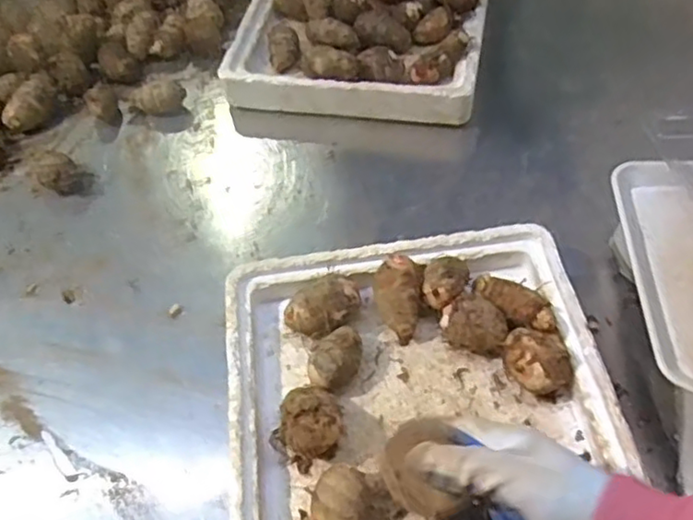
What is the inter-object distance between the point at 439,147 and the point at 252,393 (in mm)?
372

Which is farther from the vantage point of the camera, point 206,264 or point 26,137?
point 26,137

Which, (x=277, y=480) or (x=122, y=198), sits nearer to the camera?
(x=277, y=480)

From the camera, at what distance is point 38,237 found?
71.0 centimetres

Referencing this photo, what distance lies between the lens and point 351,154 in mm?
753

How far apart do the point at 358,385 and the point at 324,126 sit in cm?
34.8

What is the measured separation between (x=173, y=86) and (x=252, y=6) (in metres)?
0.171

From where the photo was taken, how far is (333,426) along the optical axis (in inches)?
19.51

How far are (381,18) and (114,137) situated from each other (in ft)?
1.178

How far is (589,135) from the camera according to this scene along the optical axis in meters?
0.740

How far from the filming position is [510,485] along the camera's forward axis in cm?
36.3

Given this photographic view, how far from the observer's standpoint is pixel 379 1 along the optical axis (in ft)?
2.729

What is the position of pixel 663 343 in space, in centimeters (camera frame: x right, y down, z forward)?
(21.1, 5.6, 43.5)

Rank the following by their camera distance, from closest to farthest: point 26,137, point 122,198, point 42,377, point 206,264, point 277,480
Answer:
point 277,480
point 42,377
point 206,264
point 122,198
point 26,137

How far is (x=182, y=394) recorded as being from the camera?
1.899 ft

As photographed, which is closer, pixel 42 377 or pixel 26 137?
pixel 42 377

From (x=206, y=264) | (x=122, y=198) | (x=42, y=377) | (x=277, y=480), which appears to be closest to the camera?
(x=277, y=480)

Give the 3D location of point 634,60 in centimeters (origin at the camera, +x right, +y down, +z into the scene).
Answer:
(36.3, -25.1, 82.2)

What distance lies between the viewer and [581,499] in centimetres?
35.0

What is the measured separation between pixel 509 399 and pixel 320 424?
0.526 ft

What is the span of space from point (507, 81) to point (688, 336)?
0.450m

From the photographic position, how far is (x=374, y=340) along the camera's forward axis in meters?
0.580

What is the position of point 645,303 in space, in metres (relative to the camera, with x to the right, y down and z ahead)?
(0.208, 0.030, 0.453)
